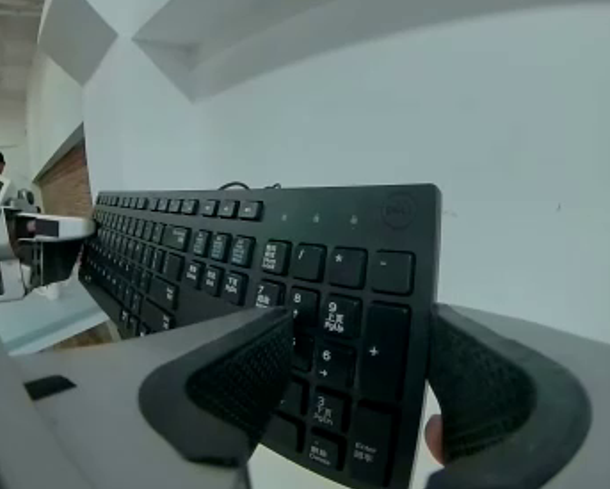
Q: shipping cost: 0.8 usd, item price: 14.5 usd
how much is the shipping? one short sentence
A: the shipping costs 0.8 usd.
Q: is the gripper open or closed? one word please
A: open
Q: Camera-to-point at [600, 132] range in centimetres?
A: 19.8 centimeters.
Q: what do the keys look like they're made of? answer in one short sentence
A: they look like they're made of plastic.
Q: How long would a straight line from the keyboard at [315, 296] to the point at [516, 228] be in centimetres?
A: 35.6 centimeters.
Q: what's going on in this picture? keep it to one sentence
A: a black dell keyboard with a number pad is tilted up against a pale background, with the gripper's two dark-padded fingers on either side of its right end.
